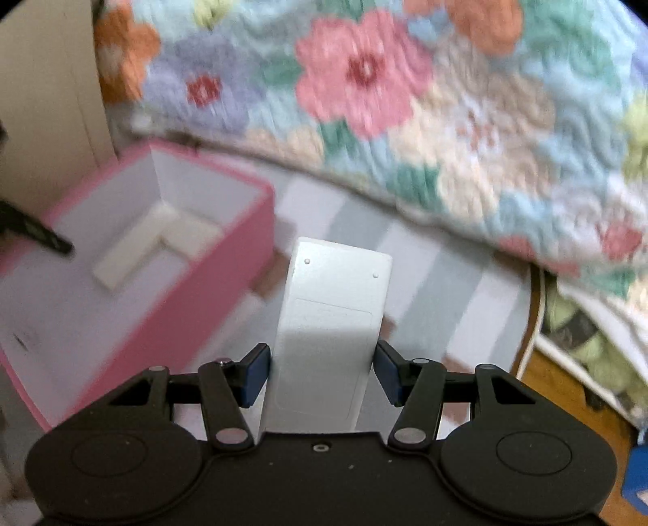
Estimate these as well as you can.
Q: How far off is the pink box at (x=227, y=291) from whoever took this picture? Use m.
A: 0.292
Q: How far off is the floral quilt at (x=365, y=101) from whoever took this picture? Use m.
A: 0.269
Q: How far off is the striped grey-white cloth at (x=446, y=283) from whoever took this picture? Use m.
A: 0.344
